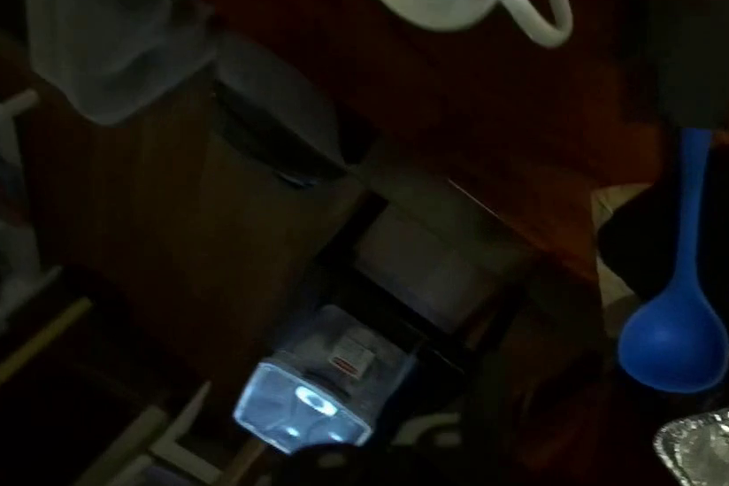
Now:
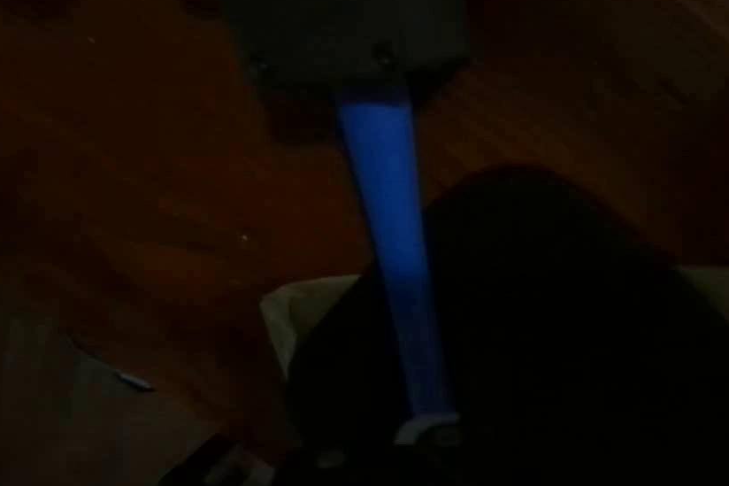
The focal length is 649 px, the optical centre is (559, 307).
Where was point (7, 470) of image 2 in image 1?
[146, 244]
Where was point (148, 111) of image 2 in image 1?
[553, 98]
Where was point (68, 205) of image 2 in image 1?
[490, 138]
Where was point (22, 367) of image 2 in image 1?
[152, 157]
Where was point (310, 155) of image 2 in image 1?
[640, 127]
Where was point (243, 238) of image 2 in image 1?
[590, 162]
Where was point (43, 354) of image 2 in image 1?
[171, 146]
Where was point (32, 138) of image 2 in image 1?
[479, 104]
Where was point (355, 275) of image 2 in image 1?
[650, 184]
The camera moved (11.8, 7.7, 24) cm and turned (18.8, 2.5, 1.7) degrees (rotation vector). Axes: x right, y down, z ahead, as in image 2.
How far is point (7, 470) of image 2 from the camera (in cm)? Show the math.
Same point in image 1: (146, 244)
Lens distortion: small
Corrected for the turn = (146, 244) rotated by (-18.8, -2.5, -1.7) degrees = (95, 475)
Shift in x = 95 − 7 = 88 px
Pixels from centre = 95 − 559 = -464 px
Depth = (focal length × move right − pixels from centre × move ahead) ÷ shift = (649 × 11.8 − (-464) × 24) ÷ 88 = (7658.2 − (-11136)) ÷ 88 = 18794.2 ÷ 88 = 213.6 cm
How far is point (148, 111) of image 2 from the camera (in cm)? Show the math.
Same point in image 1: (553, 98)
Lens distortion: small
Corrected for the turn = (553, 98) rotated by (-18.8, -2.5, -1.7) degrees = (523, 318)
Shift in x = 523 − 148 = 375 px
Pixels from centre = 523 − 559 = -36 px
Depth = (focal length × move right − pixels from centre × move ahead) ÷ shift = (649 × 11.8 − (-36) × 24) ÷ 375 = (7658.2 − (-864)) ÷ 375 = 8522.2 ÷ 375 = 22.7 cm
